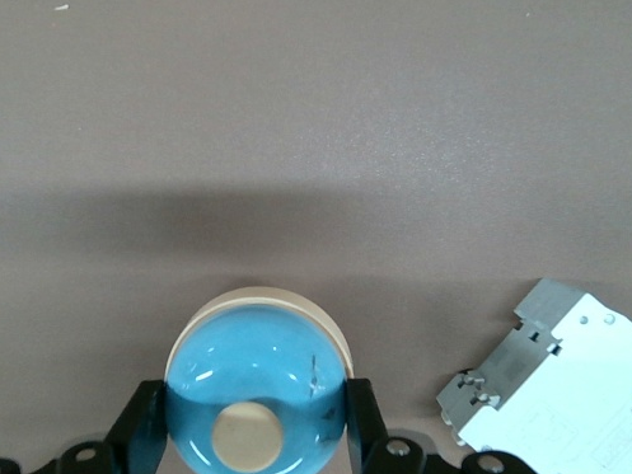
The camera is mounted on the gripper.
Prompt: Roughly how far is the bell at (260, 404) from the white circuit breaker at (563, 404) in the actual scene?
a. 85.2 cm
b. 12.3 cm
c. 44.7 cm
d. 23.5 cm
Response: b

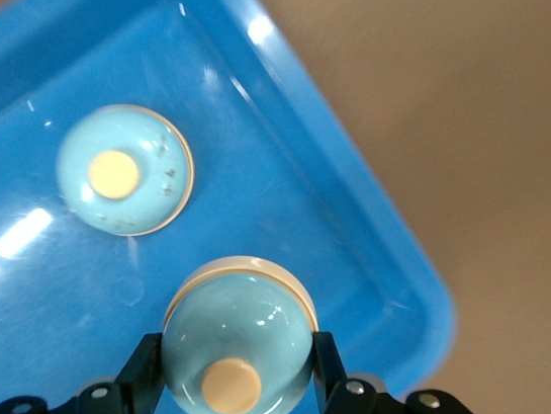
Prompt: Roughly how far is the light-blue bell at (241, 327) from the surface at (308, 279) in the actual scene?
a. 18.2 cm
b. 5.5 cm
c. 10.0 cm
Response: c

